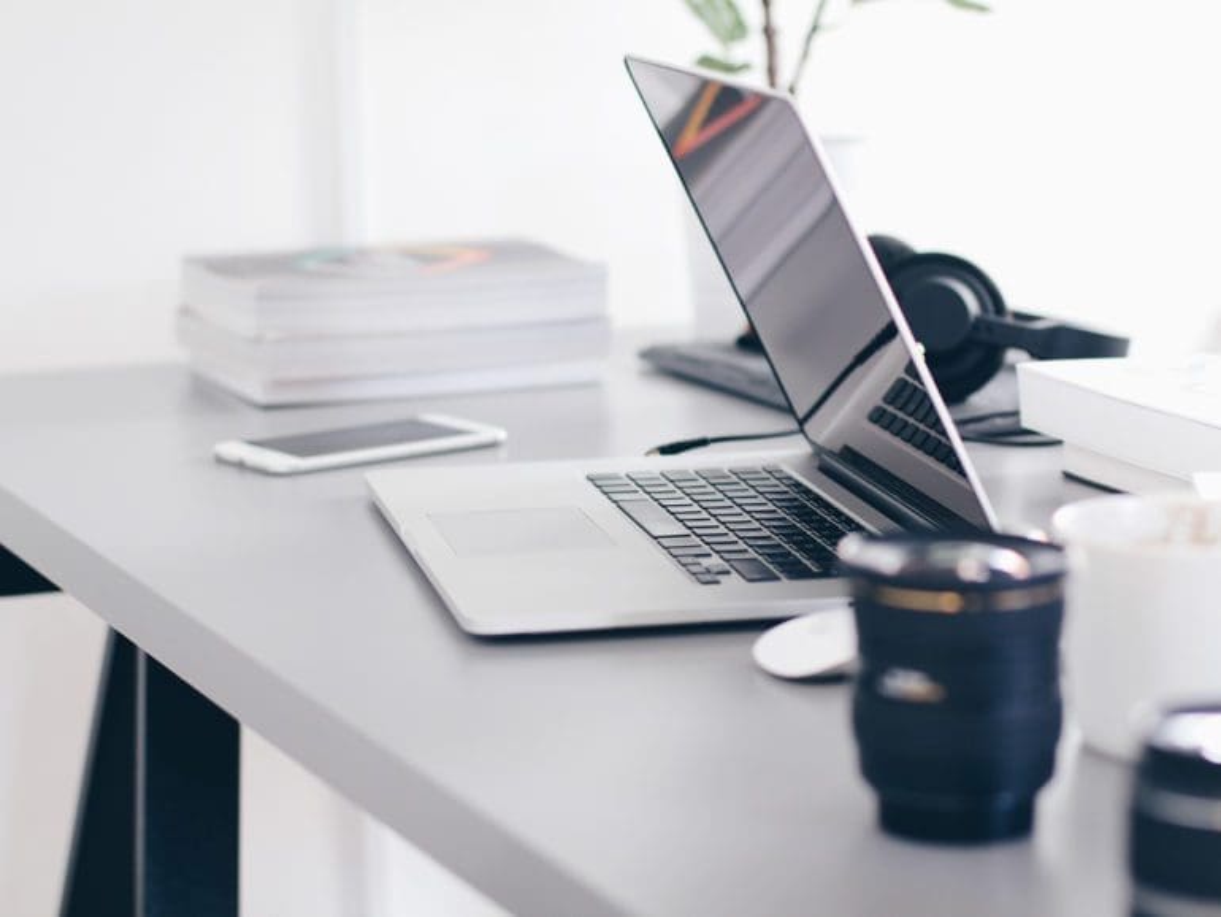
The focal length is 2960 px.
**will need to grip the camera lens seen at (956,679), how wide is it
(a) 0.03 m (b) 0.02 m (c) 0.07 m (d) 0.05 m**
c

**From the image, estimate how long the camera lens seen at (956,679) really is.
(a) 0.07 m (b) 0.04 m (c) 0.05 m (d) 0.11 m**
d

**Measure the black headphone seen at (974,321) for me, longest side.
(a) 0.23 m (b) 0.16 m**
b

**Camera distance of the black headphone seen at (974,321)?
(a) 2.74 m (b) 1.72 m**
b

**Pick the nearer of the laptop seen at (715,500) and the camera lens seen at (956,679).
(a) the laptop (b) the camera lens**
b

